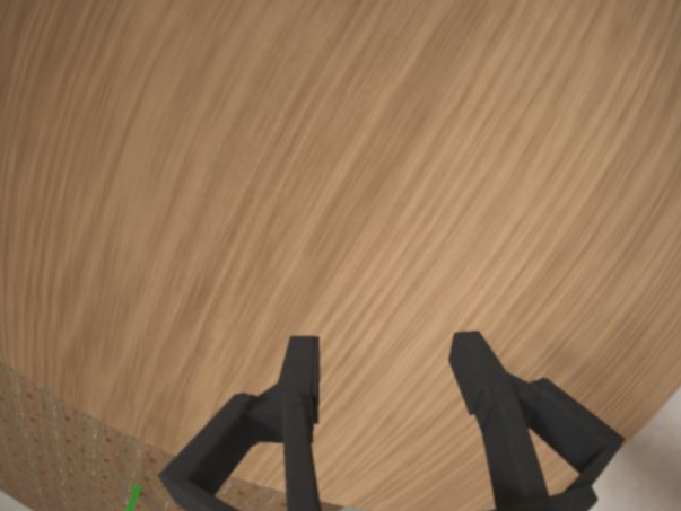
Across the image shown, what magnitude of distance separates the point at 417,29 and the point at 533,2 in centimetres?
8.2

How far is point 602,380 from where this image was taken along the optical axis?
30.6cm

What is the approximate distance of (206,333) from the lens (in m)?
0.255

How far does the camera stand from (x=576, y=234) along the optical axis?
23.4 cm

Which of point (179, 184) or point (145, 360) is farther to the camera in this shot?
point (145, 360)

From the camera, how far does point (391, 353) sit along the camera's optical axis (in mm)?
269

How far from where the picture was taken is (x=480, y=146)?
207mm

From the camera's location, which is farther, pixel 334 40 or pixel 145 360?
pixel 145 360

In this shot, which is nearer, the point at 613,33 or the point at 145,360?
the point at 613,33

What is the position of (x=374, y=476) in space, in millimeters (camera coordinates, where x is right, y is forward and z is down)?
(37, 341, 234)

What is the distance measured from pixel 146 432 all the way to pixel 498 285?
35.0cm

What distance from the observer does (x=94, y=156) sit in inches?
7.74

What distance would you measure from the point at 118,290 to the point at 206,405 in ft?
0.410

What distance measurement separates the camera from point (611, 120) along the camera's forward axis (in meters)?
0.199

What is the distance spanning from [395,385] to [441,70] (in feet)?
0.758

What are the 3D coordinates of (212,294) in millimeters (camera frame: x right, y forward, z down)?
(-87, 242, 27)

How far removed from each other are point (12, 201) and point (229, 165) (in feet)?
0.611

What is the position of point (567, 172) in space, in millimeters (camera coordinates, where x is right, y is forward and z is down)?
(154, 215, -57)

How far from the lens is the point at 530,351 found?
0.278 meters

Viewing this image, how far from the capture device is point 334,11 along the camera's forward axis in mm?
172

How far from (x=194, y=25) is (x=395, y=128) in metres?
0.132
